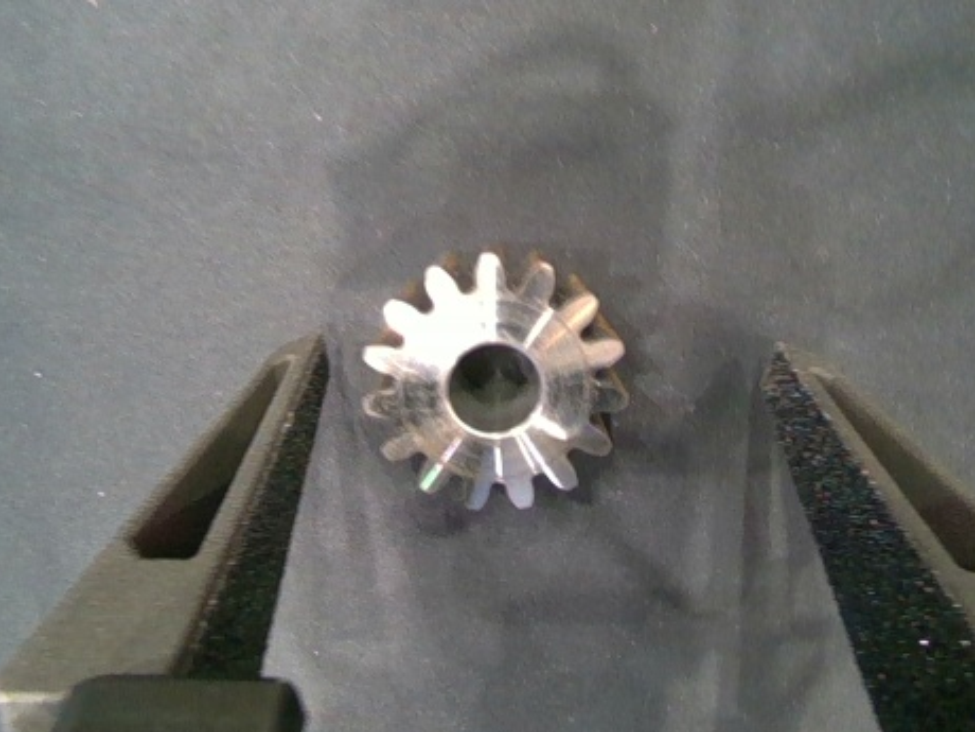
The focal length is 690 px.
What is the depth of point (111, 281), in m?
0.135
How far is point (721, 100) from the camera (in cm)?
12.3
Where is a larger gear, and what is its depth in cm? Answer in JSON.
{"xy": [501, 385], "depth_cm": 12.2}
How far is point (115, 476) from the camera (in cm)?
14.6
